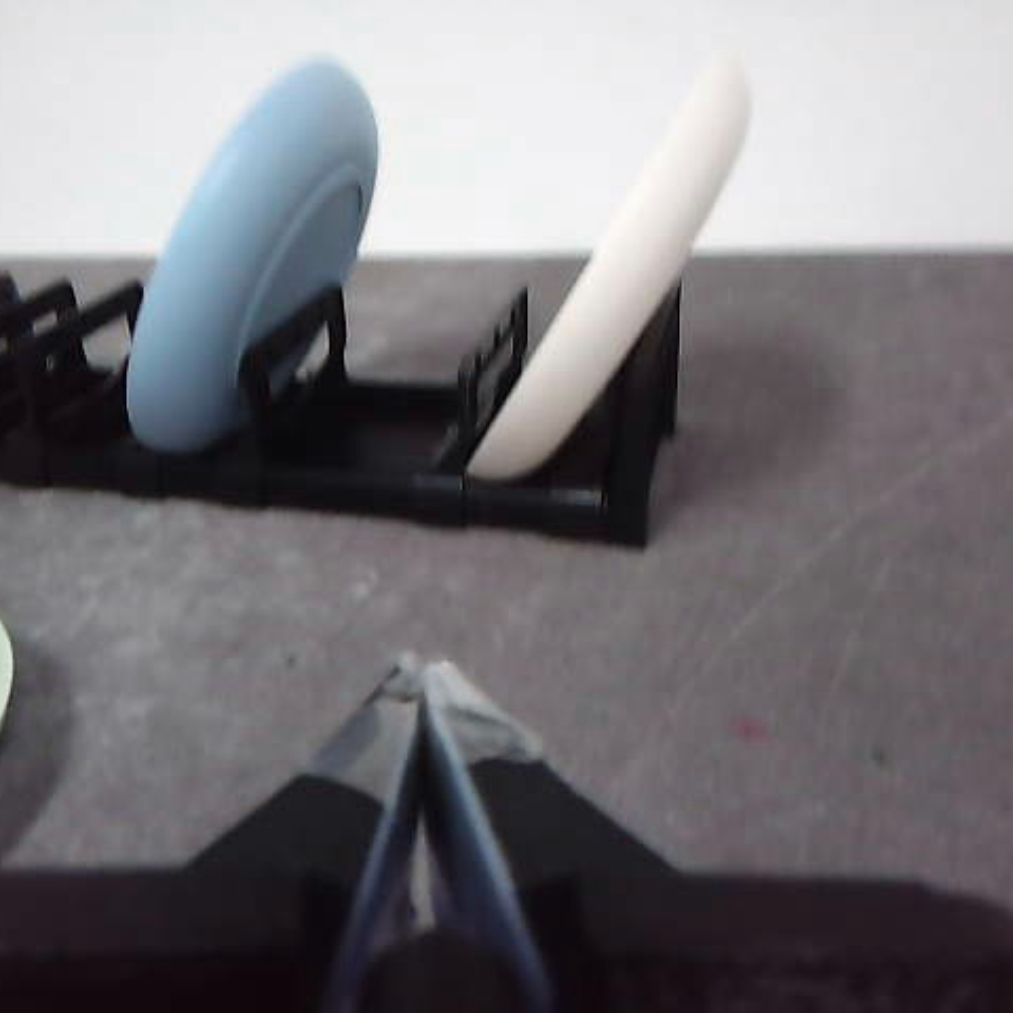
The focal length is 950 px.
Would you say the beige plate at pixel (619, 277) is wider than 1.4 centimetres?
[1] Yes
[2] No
1
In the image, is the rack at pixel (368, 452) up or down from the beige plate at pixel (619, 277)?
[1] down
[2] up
1
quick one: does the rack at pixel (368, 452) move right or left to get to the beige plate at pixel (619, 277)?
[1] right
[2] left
1
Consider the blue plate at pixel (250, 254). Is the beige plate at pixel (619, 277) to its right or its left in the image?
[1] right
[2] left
1
